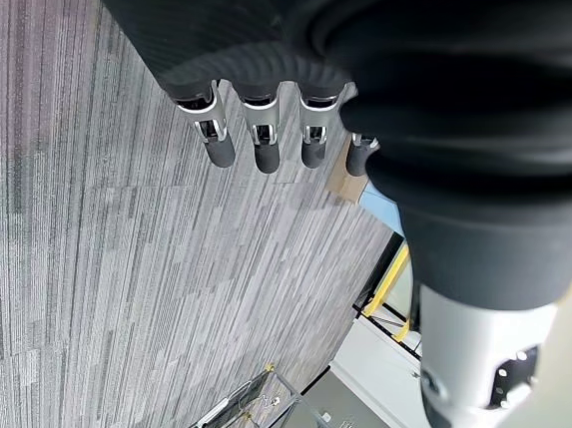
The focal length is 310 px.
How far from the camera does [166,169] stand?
697 millimetres

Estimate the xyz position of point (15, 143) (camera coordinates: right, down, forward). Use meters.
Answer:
(-0.412, -0.107, 0.483)

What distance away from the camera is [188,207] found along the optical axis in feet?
2.595

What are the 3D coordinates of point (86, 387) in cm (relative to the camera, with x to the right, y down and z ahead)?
(-53.8, 46.9, 81.8)

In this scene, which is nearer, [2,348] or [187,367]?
[2,348]

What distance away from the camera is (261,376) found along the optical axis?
1.680 m

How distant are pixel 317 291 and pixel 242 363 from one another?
0.545m

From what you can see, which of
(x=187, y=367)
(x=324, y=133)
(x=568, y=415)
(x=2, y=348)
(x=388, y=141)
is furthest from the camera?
(x=568, y=415)

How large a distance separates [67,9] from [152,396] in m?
1.062

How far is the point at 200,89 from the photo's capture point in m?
0.115

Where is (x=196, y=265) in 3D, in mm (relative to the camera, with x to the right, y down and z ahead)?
(-260, 151, 896)

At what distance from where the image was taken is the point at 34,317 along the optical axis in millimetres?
640

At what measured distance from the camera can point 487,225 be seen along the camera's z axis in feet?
0.180

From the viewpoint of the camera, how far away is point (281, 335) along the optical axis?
5.259 feet

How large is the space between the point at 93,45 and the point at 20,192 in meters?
0.264

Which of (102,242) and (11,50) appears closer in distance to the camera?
(11,50)

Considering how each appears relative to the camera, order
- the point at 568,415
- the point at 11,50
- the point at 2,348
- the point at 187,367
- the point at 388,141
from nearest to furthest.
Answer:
the point at 388,141 → the point at 11,50 → the point at 2,348 → the point at 187,367 → the point at 568,415

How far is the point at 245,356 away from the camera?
1.409 m

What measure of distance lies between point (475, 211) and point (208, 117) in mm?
120

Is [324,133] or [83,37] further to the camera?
[83,37]

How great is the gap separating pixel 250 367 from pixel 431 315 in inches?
63.90

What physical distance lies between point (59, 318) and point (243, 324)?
68.0 cm

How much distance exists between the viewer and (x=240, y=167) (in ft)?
2.809
